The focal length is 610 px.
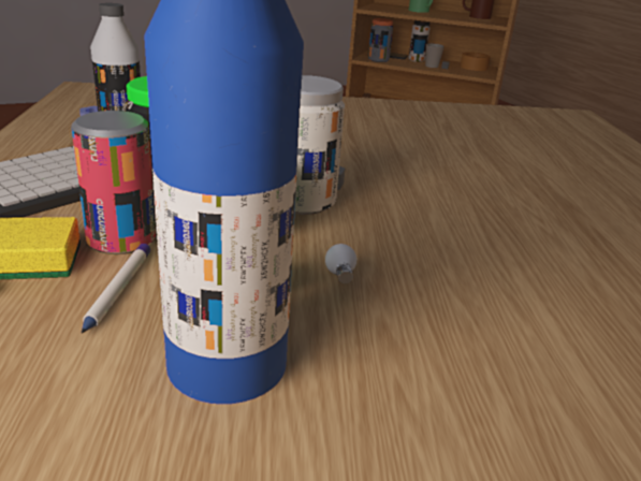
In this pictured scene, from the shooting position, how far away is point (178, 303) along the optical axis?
1.260ft

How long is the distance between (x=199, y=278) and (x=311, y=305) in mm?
174

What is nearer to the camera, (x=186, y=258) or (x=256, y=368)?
(x=186, y=258)

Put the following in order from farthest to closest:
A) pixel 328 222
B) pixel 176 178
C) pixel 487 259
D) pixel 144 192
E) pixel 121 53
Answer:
1. pixel 121 53
2. pixel 328 222
3. pixel 487 259
4. pixel 144 192
5. pixel 176 178

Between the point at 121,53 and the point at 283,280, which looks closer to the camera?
the point at 283,280

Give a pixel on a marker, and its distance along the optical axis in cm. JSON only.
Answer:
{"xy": [115, 288], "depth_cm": 50.8}

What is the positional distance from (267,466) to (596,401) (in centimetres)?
24.4

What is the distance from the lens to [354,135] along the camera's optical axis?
3.064ft

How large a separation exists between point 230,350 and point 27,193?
1.220 ft

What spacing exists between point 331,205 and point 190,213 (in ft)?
1.157

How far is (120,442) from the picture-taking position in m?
0.378

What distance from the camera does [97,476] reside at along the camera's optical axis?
355 millimetres

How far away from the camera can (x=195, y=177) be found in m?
0.337

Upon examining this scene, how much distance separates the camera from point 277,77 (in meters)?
0.323

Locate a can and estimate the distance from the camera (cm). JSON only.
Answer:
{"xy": [115, 180], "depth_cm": 53.8}

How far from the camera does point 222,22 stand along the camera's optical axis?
0.304 meters

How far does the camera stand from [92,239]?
57.0 centimetres

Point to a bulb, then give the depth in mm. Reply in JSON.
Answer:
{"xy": [341, 262], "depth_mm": 551}

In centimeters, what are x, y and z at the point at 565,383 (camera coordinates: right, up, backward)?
(18.3, -10.7, -45.9)

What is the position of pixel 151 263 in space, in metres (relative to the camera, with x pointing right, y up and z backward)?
(-0.157, -0.022, -0.567)
